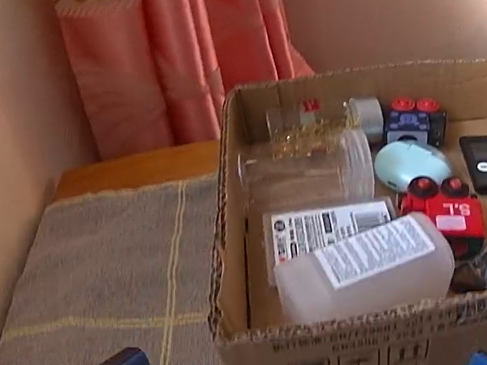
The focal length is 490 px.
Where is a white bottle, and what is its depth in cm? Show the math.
Position in the image: (362, 272)
Opposite edges: (279, 289), (450, 251)
Apparent size = sqrt((450 - 279)^2 + (289 - 251)^2) = 175 px
Real size: about 8.7 cm
Depth = focal length * real size / apparent size = 490 * 8.7 / 175 = 24.4 cm
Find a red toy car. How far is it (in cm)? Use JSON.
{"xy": [445, 211], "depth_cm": 29.8}
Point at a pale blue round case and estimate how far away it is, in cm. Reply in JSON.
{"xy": [412, 165], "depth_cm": 35.0}
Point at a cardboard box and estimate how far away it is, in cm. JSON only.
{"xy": [448, 335], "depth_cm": 22.7}
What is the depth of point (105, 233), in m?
0.372
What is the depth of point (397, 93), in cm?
40.7
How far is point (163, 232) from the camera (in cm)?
37.4
